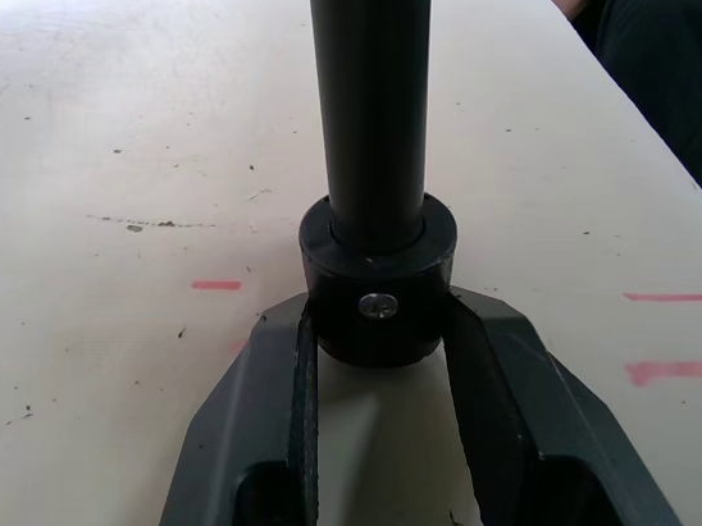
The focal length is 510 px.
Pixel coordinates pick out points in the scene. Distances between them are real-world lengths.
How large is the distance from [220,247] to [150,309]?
0.02m

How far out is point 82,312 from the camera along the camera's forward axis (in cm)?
11.1

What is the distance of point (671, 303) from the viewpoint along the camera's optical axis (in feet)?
0.38

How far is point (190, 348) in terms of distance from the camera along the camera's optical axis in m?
0.10

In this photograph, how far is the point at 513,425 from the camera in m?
0.06

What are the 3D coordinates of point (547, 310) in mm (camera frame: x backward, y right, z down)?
(-114, 44, 11)

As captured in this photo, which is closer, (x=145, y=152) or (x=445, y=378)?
(x=445, y=378)

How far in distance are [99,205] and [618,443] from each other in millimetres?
133

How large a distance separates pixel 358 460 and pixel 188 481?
0.04m

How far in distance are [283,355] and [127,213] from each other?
8.7cm

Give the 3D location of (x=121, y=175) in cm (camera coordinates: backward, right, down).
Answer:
(-14.8, -6.9, -2.6)

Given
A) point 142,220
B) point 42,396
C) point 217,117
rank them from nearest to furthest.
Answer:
point 42,396 → point 142,220 → point 217,117

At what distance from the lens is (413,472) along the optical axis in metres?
0.09

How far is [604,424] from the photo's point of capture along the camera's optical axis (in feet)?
0.21

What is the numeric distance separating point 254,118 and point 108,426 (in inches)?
4.37

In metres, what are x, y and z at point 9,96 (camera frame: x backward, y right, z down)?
(-0.181, -0.127, -0.062)

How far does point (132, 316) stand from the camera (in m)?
0.11

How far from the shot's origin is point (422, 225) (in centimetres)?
8.6

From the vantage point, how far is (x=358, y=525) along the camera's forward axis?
0.274 feet

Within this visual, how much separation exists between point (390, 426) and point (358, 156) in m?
0.05

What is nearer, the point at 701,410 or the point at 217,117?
the point at 701,410

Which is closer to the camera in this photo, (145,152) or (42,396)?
(42,396)

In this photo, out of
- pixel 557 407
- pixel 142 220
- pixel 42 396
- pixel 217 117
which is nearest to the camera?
pixel 557 407
